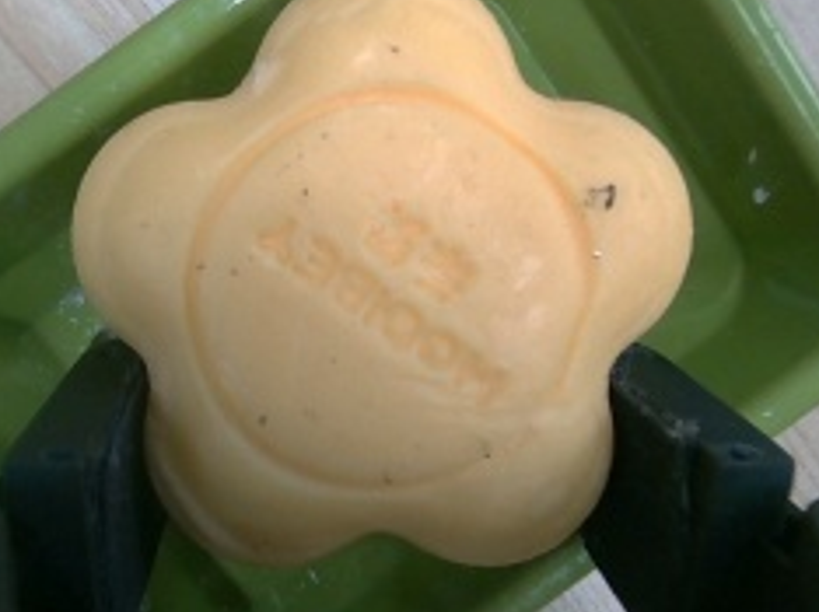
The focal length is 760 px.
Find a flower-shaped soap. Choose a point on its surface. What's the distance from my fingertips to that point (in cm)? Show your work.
Where the fingertips would meet: pixel (380, 407), depth ≈ 11.2 cm
Flower-shaped soap: pixel (386, 232), depth ≈ 6.7 cm
Ahead = object depth - fingertip depth = 6.7 - 11.2 = -4.5 cm
Right of the fingertips ≈ -0.3 cm
Down from the fingertips ≈ -1.8 cm
Total distance = sqrt(ahead^2 + right^2 + down^2) = sqrt((-4.5)^2 + (-0.3)^2 + (-1.8)^2) = 4.9 cm
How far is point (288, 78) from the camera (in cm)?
6.9
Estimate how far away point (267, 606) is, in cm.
12.2
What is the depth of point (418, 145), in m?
0.07
